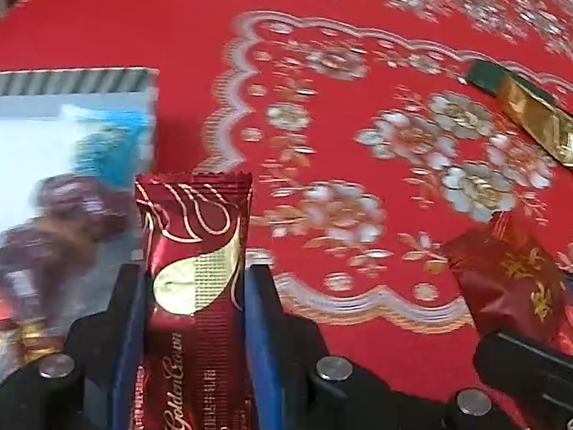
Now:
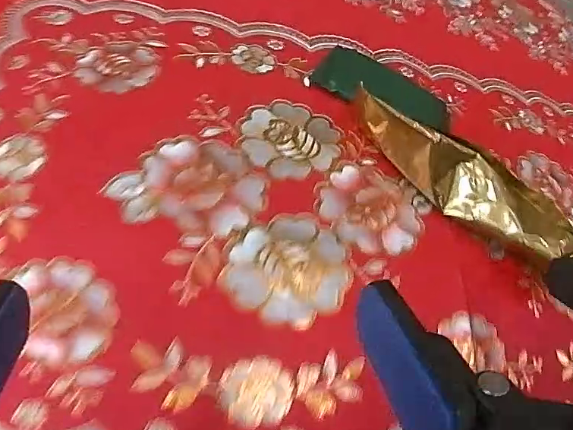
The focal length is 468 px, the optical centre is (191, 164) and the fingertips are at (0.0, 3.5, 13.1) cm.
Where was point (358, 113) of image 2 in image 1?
[502, 100]
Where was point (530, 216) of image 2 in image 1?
out of view
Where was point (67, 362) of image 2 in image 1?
[359, 244]
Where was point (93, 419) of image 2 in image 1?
[382, 282]
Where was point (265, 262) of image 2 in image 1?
[465, 187]
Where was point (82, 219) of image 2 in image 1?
[346, 156]
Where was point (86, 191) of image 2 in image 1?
[343, 138]
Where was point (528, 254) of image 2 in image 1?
out of view
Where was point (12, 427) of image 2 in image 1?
[328, 288]
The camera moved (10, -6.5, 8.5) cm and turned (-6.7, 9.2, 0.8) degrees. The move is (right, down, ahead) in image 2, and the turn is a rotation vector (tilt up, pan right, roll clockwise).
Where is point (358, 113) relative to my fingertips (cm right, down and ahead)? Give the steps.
Same point in image 1: (502, 100)
Lens distortion: too large to triangulate
Depth by eye ≈ 25.1 cm
Right of the camera ≈ 9.4 cm
Down from the camera ≈ -2.9 cm
Offset = (right, down, depth) - fingertips = (9.4, -2.9, 25.1) - (0.0, 3.5, 13.1) = (9.4, -6.4, 12.0) cm
Between the fingers? no
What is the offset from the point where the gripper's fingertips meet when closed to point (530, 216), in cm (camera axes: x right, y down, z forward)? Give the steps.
Same point in image 1: out of view, so can't triangulate
Depth by eye ≈ 21.0 cm
Right of the camera ≈ 18.9 cm
Down from the camera ≈ 2.9 cm
Offset = (right, down, depth) - fingertips = (18.9, 2.9, 21.0) - (0.0, 3.5, 13.1) = (18.9, -0.6, 7.9) cm
Between the fingers? no
